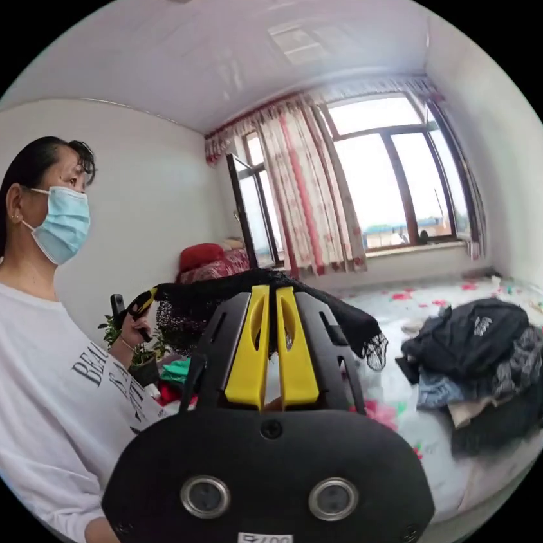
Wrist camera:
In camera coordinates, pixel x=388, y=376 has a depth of 0.64m.
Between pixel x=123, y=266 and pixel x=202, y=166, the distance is 1.86m.
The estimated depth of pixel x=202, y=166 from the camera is 2.35m.
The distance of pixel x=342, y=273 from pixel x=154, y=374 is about 2.14m.
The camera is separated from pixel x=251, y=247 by 2.09m.
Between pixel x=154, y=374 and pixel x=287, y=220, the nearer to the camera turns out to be pixel x=154, y=374.
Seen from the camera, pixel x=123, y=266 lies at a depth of 1.30m.
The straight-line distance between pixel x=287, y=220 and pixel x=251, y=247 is 0.59m.
